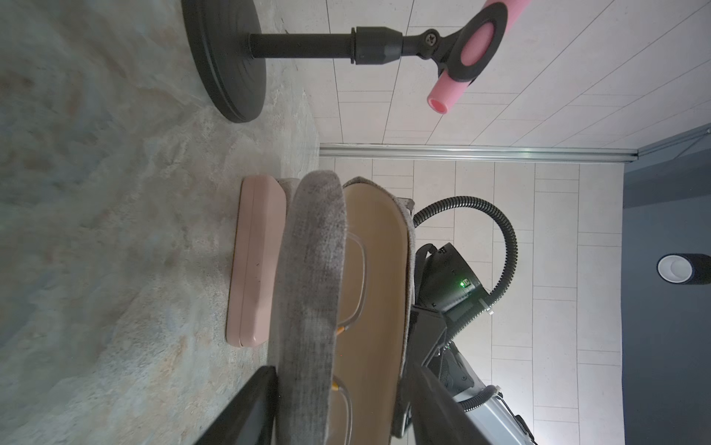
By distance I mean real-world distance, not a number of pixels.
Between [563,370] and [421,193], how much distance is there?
24.27 inches

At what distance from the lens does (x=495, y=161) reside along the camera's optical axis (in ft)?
2.38

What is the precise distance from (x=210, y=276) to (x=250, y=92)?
0.15m

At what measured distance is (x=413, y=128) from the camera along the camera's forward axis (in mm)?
645

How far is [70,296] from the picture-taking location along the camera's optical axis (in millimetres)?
103

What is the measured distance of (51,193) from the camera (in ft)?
0.31

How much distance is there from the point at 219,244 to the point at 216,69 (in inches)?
4.90

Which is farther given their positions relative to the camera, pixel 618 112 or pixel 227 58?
pixel 618 112

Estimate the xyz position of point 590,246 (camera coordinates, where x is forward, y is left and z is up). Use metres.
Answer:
(0.705, -0.701, -0.033)

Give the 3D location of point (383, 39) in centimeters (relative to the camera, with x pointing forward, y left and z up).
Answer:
(19.6, -3.1, 14.4)

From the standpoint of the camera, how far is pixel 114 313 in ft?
0.40

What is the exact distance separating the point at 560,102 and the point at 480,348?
599mm

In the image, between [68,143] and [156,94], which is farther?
[156,94]

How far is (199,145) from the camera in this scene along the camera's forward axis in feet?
0.59

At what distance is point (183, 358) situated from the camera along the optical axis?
16.9cm

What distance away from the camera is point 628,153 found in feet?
2.21

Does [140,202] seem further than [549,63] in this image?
No
